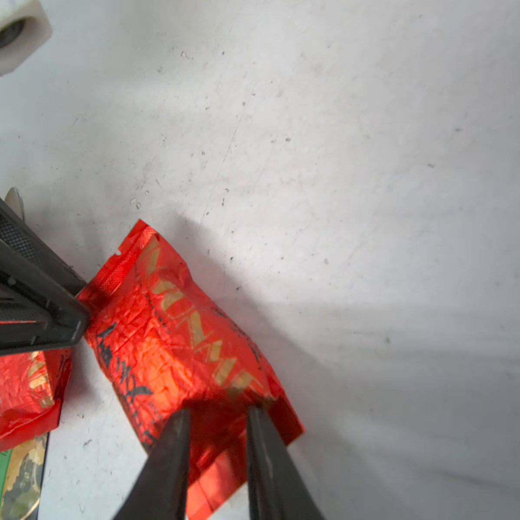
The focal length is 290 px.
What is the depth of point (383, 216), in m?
0.103
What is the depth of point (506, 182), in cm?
9.0
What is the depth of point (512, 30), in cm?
9.7
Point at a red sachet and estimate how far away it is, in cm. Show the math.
Position in the image: (178, 358)
Endpoints: (111, 256), (245, 467)
Size in the image = √((245 − 111)² + (467 − 256)²) = 250 px
Physical size ≈ 8.7 cm
Distance = focal length × physical size / size in the image = 290 × 8.7 / 250 = 10.1 cm
